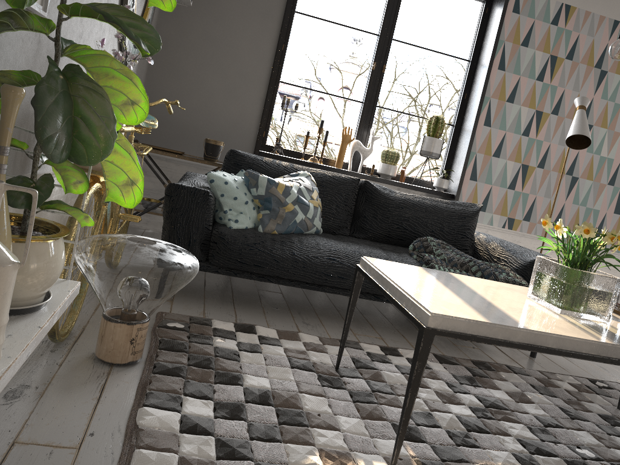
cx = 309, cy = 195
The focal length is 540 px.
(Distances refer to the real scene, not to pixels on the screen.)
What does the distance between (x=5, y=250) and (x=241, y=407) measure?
1.10m

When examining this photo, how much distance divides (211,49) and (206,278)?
189 centimetres

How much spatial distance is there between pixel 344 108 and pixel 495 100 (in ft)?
18.6

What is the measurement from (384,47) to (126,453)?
3.93 metres

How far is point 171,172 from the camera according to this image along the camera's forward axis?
4221 millimetres

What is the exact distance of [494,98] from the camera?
15.3 ft

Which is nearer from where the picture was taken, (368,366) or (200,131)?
(368,366)

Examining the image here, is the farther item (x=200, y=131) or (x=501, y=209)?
(x=501, y=209)

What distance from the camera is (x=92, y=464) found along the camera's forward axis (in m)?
1.34

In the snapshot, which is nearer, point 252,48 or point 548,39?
point 252,48

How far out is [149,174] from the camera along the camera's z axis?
4.19m

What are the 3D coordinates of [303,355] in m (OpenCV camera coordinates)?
(-0.03, 0.69, 2.31)

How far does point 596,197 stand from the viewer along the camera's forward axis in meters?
4.95

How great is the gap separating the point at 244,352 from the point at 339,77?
34.5 metres

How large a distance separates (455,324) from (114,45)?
2.22 m

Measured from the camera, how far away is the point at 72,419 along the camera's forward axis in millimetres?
1505

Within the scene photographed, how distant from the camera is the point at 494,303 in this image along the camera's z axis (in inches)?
73.5

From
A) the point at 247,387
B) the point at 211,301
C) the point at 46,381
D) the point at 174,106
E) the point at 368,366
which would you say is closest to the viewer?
the point at 46,381

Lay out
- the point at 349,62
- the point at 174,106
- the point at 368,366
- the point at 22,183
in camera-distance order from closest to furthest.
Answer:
the point at 22,183, the point at 368,366, the point at 174,106, the point at 349,62

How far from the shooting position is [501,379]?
2.59m

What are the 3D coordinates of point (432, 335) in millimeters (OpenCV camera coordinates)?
(349, 398, 1533)

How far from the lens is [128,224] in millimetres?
3234

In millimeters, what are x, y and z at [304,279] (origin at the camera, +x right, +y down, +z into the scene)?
(-26, 428, 2746)
